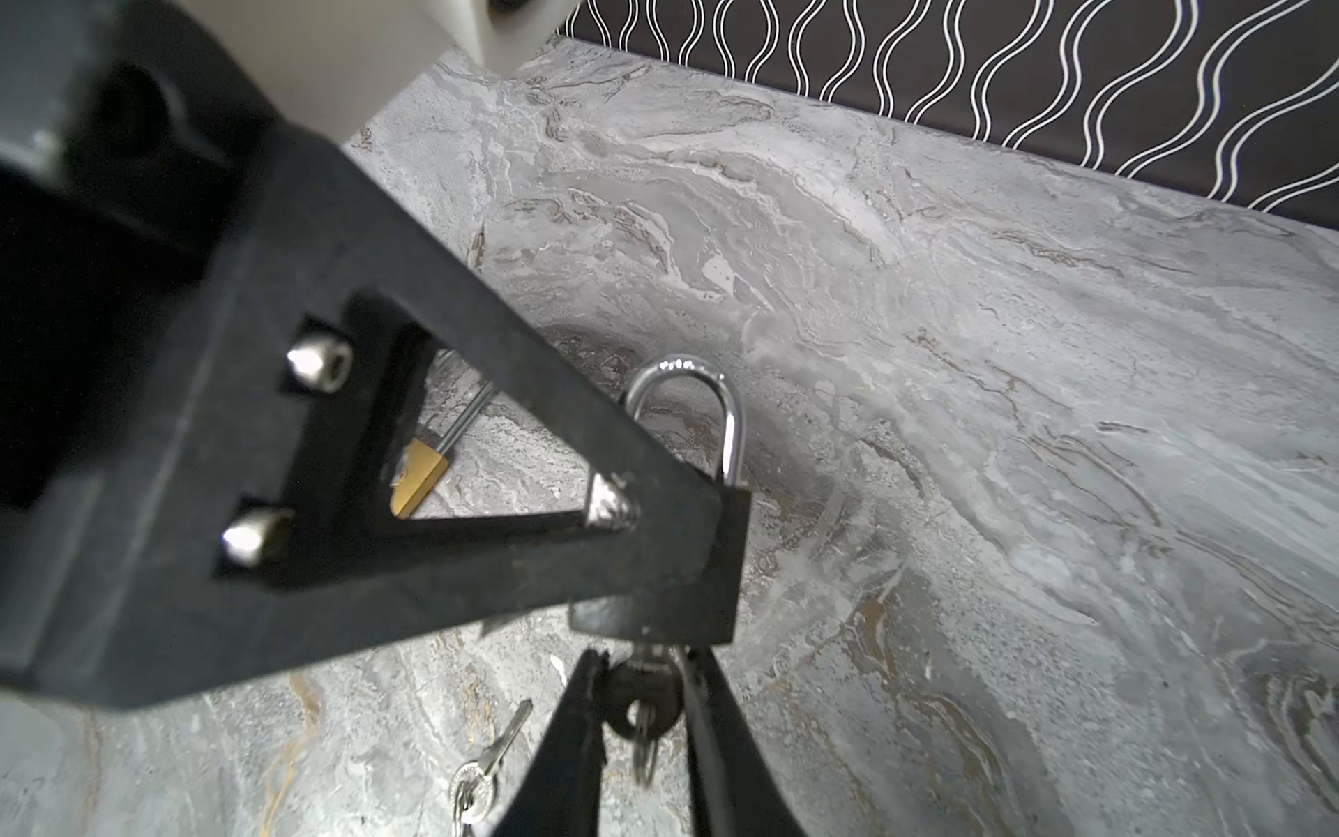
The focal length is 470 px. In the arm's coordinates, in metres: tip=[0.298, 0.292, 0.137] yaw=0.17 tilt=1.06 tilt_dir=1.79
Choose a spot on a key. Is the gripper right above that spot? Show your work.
Key: pixel (642, 696)
Where the gripper would land: (640, 673)
Offset right in the image ≈ 0.000 m
Offset up in the image ≈ -0.004 m
Image right, in the arm's axes = (cos(yaw), sin(yaw)) = (cos(0.17), sin(0.17)) = (0.986, 0.169)
Image up, in the arm's axes = (-sin(yaw), cos(yaw)) = (-0.169, 0.986)
Move = offset right × image right + offset up × image up = 0.000 × (0.986, 0.169) + (-0.004) × (-0.169, 0.986) = (0.001, -0.004) m
New position = tip + move = (0.298, 0.292) + (0.001, -0.004) = (0.299, 0.288) m
Length of the move = √(0.001² + (-0.004)²) = 0.004 m
Lined up (within 0.02 m)? 0.004 < 0.02, so yes
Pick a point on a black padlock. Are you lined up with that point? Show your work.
Black padlock: pixel (684, 614)
Where the gripper would land: (640, 673)
Offset right in the image ≈ 0.009 m
Offset up in the image ≈ 0.007 m
Image right, in the arm's axes = (cos(yaw), sin(yaw)) = (cos(0.17), sin(0.17)) = (0.986, 0.169)
Image up, in the arm's axes = (-sin(yaw), cos(yaw)) = (-0.169, 0.986)
Move = offset right × image right + offset up × image up = 0.009 × (0.986, 0.169) + 0.007 × (-0.169, 0.986) = (0.008, 0.008) m
New position = tip + move = (0.298, 0.292) + (0.008, 0.008) = (0.306, 0.300) m
Length of the move = √(0.008² + 0.008²) = 0.011 m
Lined up (within 0.02 m)? 0.011 < 0.02, so yes
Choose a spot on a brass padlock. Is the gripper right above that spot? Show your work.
Brass padlock: pixel (417, 478)
Where the gripper would land: (640, 673)
Offset right in the image ≈ -0.131 m
Offset up in the image ≈ 0.101 m
Image right, in the arm's axes = (cos(yaw), sin(yaw)) = (cos(0.17), sin(0.17)) = (0.986, 0.169)
Image up, in the arm's axes = (-sin(yaw), cos(yaw)) = (-0.169, 0.986)
Move = offset right × image right + offset up × image up = -0.131 × (0.986, 0.169) + 0.101 × (-0.169, 0.986) = (-0.146, 0.077) m
New position = tip + move = (0.298, 0.292) + (-0.146, 0.077) = (0.152, 0.369) m
Length of the move = √((-0.146)² + 0.077²) = 0.165 m
Lined up (within 0.02 m)? 0.165 ≥ 0.02, so no
